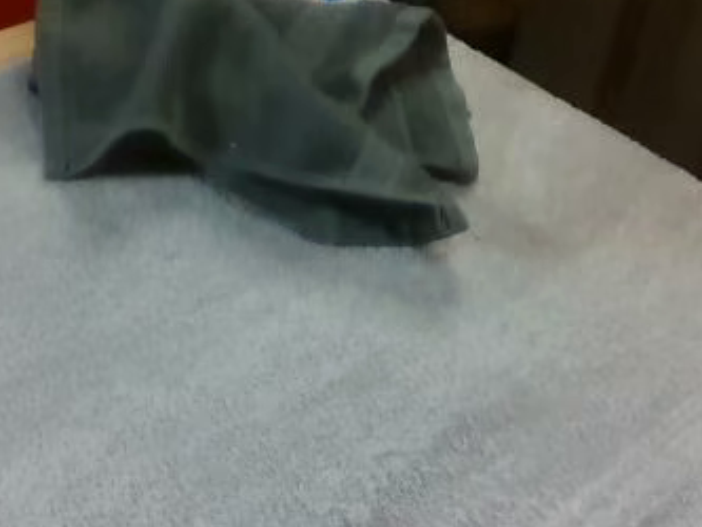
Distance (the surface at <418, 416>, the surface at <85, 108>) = 9 in
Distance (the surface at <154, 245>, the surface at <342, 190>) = 4 in
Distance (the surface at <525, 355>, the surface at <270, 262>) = 5 in
